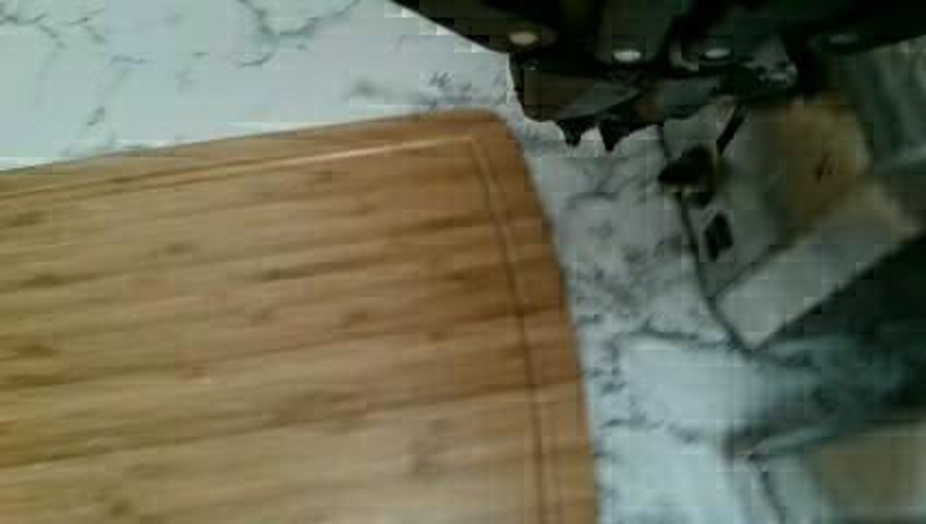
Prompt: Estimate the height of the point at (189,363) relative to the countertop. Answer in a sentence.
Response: Its height is 0.8 inches.

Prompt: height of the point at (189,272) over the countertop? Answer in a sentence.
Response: It's 0.8 inches up.

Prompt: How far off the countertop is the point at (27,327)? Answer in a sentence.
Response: Its height is 0.8 inches.

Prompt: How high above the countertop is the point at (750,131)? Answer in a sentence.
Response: Its height is 4.2 inches.

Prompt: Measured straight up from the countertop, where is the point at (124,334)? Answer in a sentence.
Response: Its height is 0.8 inches.

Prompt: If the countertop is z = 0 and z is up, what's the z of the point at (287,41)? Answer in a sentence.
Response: It's 0.0 inches up.

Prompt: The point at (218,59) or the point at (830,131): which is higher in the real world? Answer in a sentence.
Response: It's the point at (830,131).

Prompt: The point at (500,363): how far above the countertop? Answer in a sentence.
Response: Its height is 0.7 inches.

